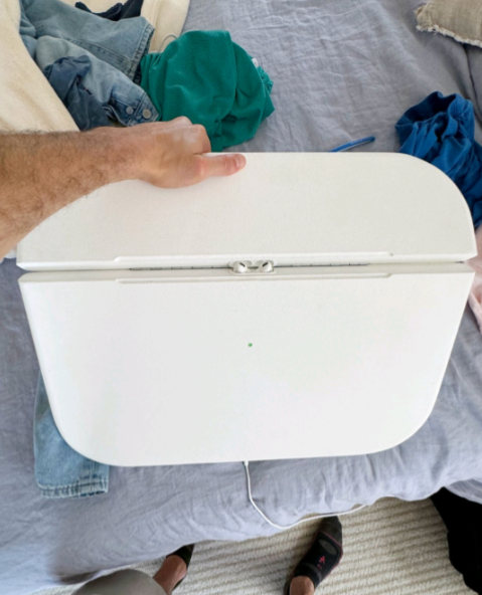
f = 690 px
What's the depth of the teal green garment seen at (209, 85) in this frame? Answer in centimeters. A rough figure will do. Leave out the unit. 101
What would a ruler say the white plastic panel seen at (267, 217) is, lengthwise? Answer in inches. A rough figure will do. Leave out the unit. 19
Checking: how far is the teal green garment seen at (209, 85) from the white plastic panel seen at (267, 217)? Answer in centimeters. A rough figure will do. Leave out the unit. 34
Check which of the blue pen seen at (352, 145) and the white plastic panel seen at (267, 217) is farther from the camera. blue pen
